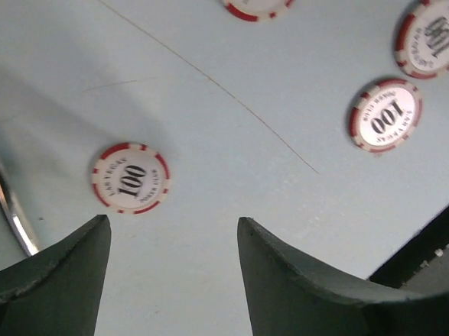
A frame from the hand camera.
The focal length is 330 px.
Compared with the jaws, the red-and-white chip @ (436, 36) is off to the right.
The approach depth from the fingertips to the red-and-white chip @ (436, 36) is about 7.6 cm.
